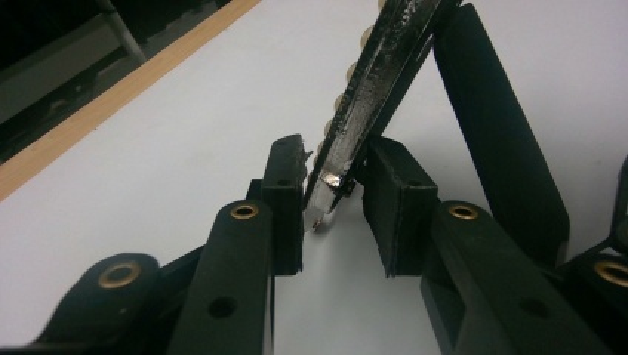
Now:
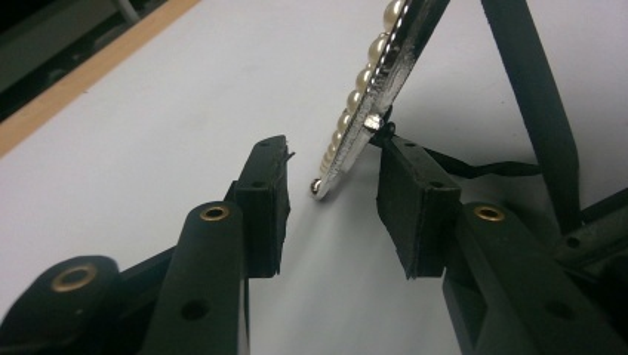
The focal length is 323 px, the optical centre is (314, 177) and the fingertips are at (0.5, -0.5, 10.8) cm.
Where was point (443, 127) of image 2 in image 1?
[432, 165]
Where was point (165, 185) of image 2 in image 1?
[175, 214]
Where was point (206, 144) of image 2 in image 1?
[213, 177]
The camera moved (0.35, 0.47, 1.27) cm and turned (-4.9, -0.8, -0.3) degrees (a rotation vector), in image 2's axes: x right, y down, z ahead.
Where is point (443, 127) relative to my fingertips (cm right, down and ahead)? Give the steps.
Match in image 1: (432, 165)
Lens distortion: small
Without the rotation = (432, 165) rotated by (4.9, 0.8, 0.3) degrees = (438, 138)
Disparity in y = 138 - 127 = 11 px
Pixels from centre = 138 - 177 = -39 px
Depth = (focal length × move down - pixels from centre × move ahead) / disparity = (323 × 0.47 - (-39) × 1.27) / 11 = (151.81 - (-49.53)) / 11 = 201.34 / 11 = 18.3 cm
Right of the camera = (x - centre x) × depth / focal length = (443 - 314) × 18.3 / 323 = 7.3 cm
Down from the camera = (y - centre y) × depth / focal length = (127 - 177) × 18.3 / 323 = -2.8 cm
Offset = (right, down, depth) - fingertips = (7.3, -2.8, 18.3) - (0.5, -0.5, 10.8) = (6.8, -2.3, 7.5) cm
Is that point where the fingertips would close? no
